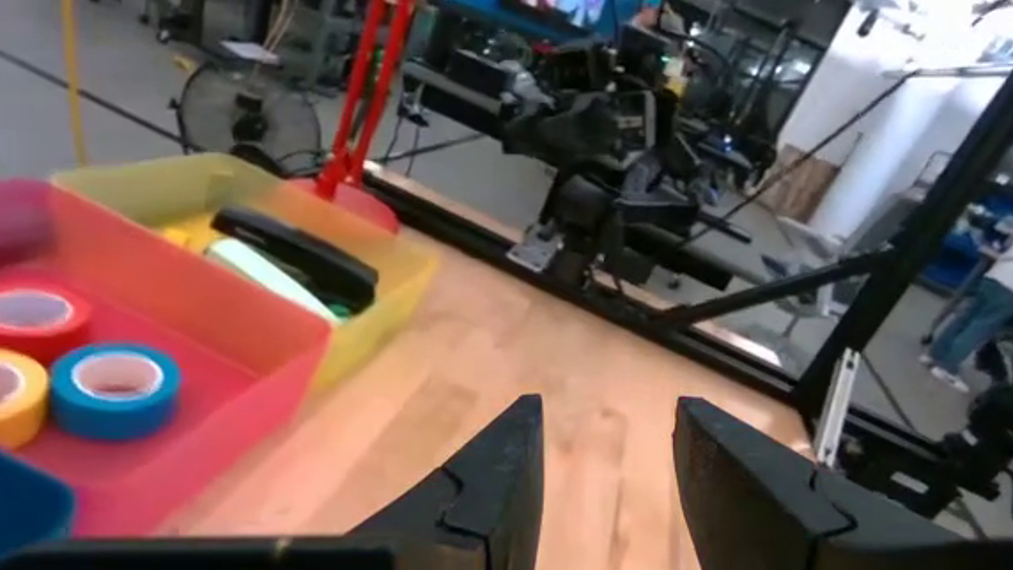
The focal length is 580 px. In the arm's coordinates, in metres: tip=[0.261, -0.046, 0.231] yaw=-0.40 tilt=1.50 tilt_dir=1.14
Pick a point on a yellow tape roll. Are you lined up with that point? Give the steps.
Yellow tape roll: pixel (13, 377)
Spot straight below the gripper: below the image
Offset right in the image ~ -0.242 m
Offset up in the image ~ 0.179 m
Image right, in the arm's axes = (cos(yaw), sin(yaw)) = (cos(-0.40), sin(-0.40)) = (0.921, -0.389)
Image up, in the arm's axes = (-sin(yaw), cos(yaw)) = (0.389, 0.921)
Move = offset right * image right + offset up * image up = -0.242 * (0.921, -0.389) + 0.179 * (0.389, 0.921) = (-0.153, 0.259) m
Goal = tip + move = (0.261, -0.046) + (-0.153, 0.259) = (0.108, 0.213) m
Distance to move = sqrt((-0.153)**2 + 0.259**2) = 0.301 m
Lined up (within 0.02 m)? 0.301 >= 0.02, so no
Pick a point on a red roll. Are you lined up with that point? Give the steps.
Red roll: pixel (34, 314)
Spot straight below the gripper: below the image
Offset right in the image ~ -0.276 m
Offset up in the image ~ 0.237 m
Image right, in the arm's axes = (cos(yaw), sin(yaw)) = (cos(-0.40), sin(-0.40)) = (0.921, -0.389)
Image up, in the arm's axes = (-sin(yaw), cos(yaw)) = (0.389, 0.921)
Move = offset right * image right + offset up * image up = -0.276 * (0.921, -0.389) + 0.237 * (0.389, 0.921) = (-0.162, 0.326) m
Goal = tip + move = (0.261, -0.046) + (-0.162, 0.326) = (0.099, 0.280) m
Distance to move = sqrt((-0.162)**2 + 0.326**2) = 0.364 m
Lined up (within 0.02 m)? 0.364 >= 0.02, so no
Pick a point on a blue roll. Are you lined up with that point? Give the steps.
Blue roll: pixel (115, 379)
Spot straight below the gripper: below the image
Offset right in the image ~ -0.207 m
Offset up in the image ~ 0.210 m
Image right, in the arm's axes = (cos(yaw), sin(yaw)) = (cos(-0.40), sin(-0.40)) = (0.921, -0.389)
Image up, in the arm's axes = (-sin(yaw), cos(yaw)) = (0.389, 0.921)
Move = offset right * image right + offset up * image up = -0.207 * (0.921, -0.389) + 0.210 * (0.389, 0.921) = (-0.109, 0.274) m
Goal = tip + move = (0.261, -0.046) + (-0.109, 0.274) = (0.152, 0.228) m
Distance to move = sqrt((-0.109)**2 + 0.274**2) = 0.295 m
Lined up (within 0.02 m)? 0.295 >= 0.02, so no
